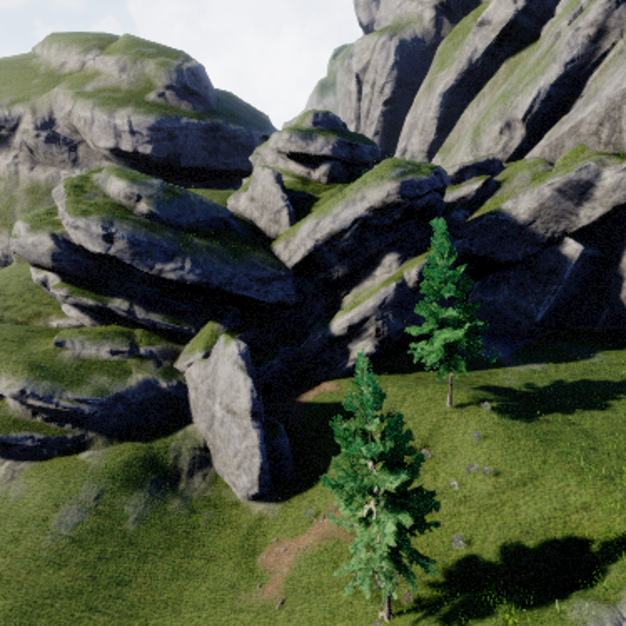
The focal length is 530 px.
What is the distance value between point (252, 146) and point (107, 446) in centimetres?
3880

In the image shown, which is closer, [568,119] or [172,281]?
[172,281]

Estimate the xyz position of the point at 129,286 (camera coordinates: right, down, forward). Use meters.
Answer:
(-12.01, -1.64, 36.89)

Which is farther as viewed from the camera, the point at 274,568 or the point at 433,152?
the point at 433,152

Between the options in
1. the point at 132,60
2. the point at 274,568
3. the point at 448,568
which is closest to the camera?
the point at 448,568

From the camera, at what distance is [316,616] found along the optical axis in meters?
21.6

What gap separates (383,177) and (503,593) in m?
23.7

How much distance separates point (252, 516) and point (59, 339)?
1726 cm

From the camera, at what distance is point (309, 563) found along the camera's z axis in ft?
80.3

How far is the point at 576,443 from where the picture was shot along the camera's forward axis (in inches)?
995

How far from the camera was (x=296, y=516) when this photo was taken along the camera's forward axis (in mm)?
27981

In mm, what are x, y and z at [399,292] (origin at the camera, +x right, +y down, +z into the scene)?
(5602, -1189, 33491)

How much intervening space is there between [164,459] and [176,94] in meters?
41.6

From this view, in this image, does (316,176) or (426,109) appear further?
(426,109)

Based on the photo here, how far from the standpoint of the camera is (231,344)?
31.2 metres

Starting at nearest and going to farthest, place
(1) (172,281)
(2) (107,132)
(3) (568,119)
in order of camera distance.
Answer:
(1) (172,281) → (3) (568,119) → (2) (107,132)

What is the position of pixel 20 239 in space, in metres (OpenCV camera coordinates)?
(-18.52, -4.55, 36.40)

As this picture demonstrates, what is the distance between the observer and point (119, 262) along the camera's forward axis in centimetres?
3619

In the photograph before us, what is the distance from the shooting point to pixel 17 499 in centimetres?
2960

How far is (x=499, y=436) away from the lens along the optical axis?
87.2 ft

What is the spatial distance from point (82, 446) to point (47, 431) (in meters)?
2.14

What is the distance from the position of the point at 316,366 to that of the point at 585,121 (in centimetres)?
2568

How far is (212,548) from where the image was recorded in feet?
89.8
